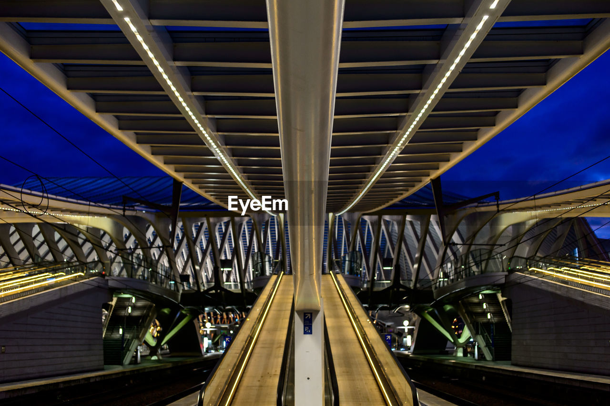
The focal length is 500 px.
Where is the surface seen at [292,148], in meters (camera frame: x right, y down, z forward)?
(-0.14, -0.64, 5.77)

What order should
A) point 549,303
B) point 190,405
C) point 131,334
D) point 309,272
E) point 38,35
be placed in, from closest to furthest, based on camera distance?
point 38,35
point 309,272
point 190,405
point 549,303
point 131,334

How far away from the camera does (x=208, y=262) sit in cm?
7281

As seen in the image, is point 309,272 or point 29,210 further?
point 29,210

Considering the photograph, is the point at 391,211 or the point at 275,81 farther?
the point at 391,211

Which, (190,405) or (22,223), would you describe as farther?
(22,223)

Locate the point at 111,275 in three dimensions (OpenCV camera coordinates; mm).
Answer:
(-9647, 3596, 24688)

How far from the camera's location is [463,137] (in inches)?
529

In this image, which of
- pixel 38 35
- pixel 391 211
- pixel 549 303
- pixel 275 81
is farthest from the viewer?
pixel 391 211

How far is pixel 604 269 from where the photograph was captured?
19.1 metres

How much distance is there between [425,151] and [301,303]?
19.3ft

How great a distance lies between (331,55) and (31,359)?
57.4ft

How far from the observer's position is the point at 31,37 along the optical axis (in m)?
8.27

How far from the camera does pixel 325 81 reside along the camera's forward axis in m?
4.46

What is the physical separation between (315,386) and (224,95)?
6826 mm

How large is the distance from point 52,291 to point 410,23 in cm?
1733

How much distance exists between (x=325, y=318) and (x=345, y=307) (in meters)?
1.38

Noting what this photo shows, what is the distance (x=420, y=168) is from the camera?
53.4ft

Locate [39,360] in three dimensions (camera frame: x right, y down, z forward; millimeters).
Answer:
(-9446, 5600, 17625)

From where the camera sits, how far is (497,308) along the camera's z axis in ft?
87.7

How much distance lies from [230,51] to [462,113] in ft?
20.5

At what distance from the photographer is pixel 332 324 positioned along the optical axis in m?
16.1

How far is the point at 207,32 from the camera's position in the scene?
27.6ft
